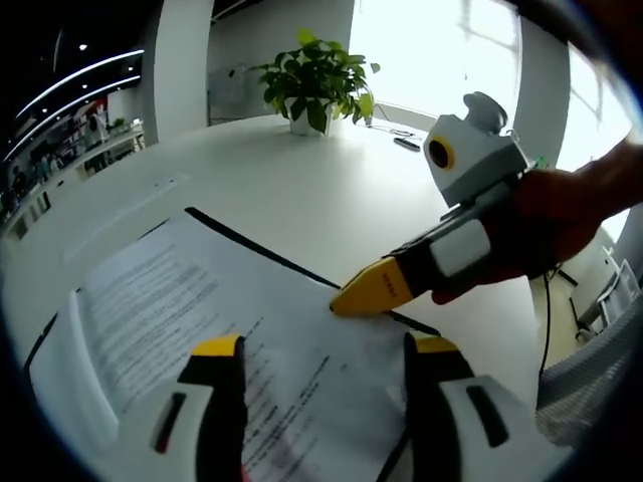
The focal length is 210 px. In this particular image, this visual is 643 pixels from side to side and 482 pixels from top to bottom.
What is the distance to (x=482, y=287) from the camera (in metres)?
0.178

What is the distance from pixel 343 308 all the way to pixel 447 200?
121 mm

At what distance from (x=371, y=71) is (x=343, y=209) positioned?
589 mm

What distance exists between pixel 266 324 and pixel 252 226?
12.5 cm

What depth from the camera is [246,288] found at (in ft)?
0.491

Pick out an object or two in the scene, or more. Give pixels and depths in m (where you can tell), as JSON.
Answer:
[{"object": "potted plant", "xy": [316, 81]}, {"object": "printed sheet", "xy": [182, 291], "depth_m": 0.138}]

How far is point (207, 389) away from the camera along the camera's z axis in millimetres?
56

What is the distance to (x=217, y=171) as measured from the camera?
343mm

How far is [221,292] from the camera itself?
0.143 meters

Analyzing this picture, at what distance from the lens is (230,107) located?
2.425 m

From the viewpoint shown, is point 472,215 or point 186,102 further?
point 186,102

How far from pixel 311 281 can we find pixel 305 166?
282 millimetres

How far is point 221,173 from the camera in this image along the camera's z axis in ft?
1.104

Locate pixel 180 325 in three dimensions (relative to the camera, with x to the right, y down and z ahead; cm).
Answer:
(-10.1, 5.9, 11.4)

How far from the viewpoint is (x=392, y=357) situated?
110 millimetres

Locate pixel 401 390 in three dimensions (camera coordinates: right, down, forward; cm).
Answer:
(4.4, 8.5, 9.2)

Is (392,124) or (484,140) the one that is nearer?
(484,140)

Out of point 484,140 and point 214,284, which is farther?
point 214,284
